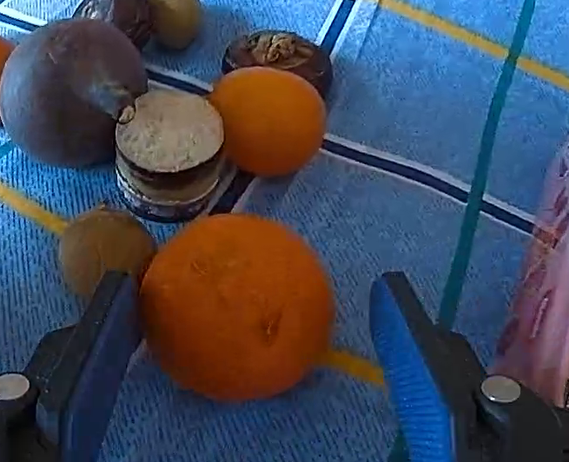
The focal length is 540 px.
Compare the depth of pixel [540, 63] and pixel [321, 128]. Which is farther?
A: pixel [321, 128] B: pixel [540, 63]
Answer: B
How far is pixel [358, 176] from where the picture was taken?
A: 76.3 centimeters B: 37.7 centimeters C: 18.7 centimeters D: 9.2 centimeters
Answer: C
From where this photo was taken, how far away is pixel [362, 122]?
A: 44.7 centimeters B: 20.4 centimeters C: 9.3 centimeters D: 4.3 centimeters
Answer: B
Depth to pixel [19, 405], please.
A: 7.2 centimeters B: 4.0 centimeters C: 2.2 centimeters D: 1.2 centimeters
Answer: A
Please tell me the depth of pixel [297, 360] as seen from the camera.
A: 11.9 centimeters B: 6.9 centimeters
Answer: A
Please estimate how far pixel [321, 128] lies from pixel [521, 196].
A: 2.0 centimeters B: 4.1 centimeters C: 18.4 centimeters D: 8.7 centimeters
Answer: D
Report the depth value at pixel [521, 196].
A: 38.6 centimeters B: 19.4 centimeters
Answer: B
